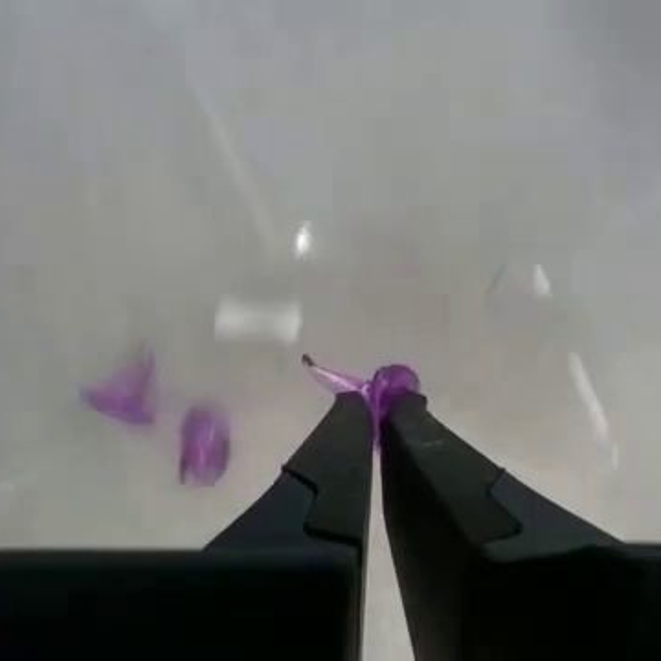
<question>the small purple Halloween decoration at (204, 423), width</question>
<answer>approx. 1.4 cm</answer>
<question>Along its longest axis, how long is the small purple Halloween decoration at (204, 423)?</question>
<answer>approx. 2.5 cm</answer>
